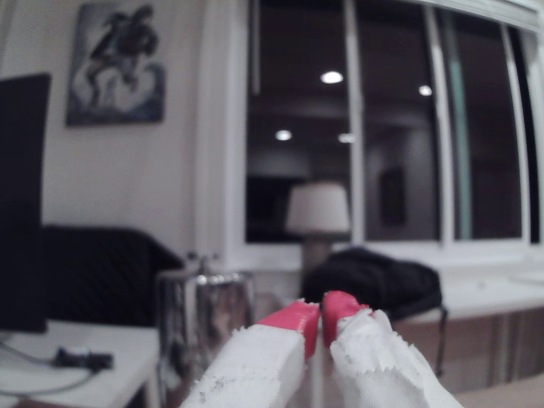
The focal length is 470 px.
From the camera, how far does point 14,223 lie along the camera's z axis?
614mm

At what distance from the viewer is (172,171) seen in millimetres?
1259

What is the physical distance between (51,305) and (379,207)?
0.983 metres

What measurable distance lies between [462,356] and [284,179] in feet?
2.414

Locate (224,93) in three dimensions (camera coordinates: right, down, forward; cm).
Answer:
(-13.0, -30.5, 124.5)

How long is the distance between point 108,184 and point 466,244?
3.529ft

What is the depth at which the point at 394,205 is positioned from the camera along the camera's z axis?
1.336 metres

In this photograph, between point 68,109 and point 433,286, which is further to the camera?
point 68,109

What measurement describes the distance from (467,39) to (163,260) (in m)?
1.207

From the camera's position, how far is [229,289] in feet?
1.201

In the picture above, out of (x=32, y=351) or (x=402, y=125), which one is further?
(x=402, y=125)

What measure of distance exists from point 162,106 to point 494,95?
1.077 m

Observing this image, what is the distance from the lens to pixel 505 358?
119.9cm

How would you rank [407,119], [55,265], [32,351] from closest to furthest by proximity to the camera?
[32,351]
[55,265]
[407,119]

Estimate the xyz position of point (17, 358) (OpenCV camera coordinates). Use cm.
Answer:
(-45.4, 27.1, 66.4)

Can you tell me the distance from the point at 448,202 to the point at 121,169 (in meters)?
0.967

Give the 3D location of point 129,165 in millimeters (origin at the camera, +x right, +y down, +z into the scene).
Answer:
(-396, -108, 1248)

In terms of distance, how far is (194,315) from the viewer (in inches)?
13.95

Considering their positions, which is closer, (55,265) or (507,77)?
(55,265)

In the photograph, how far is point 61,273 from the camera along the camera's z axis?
114.5cm

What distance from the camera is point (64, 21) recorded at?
123.8 centimetres

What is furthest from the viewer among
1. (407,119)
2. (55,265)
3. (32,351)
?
(407,119)

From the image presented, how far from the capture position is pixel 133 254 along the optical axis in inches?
46.45
